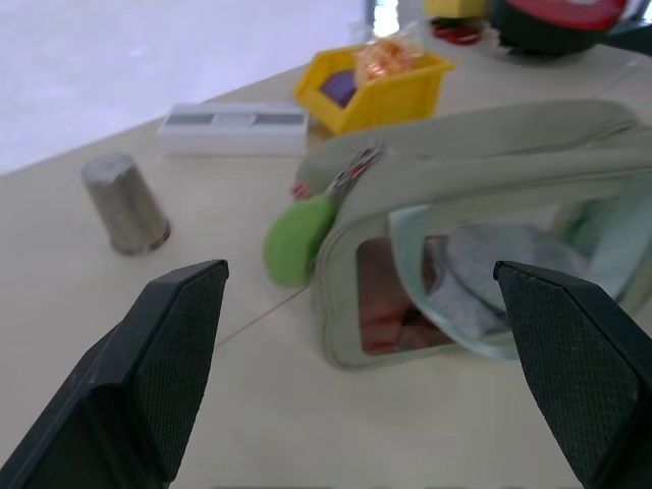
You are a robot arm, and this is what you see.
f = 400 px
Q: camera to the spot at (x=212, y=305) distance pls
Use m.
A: 0.092 meters
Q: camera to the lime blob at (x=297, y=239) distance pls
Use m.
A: 0.224 meters
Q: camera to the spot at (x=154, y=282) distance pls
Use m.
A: 0.080 meters
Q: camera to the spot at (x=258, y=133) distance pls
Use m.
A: 0.493 meters
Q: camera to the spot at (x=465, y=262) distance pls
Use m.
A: 0.298 meters
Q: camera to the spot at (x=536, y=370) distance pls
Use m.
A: 0.084 meters
